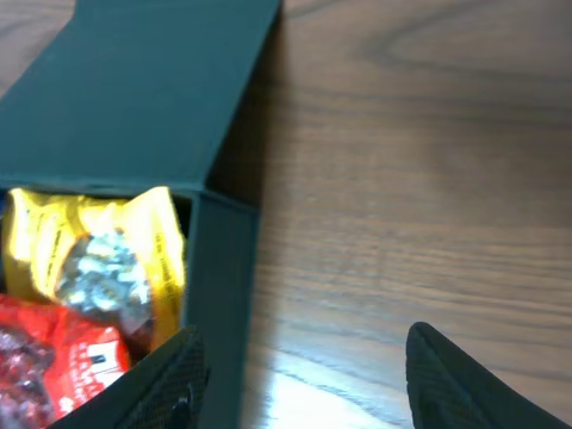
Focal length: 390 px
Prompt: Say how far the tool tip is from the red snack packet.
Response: 19.5 centimetres

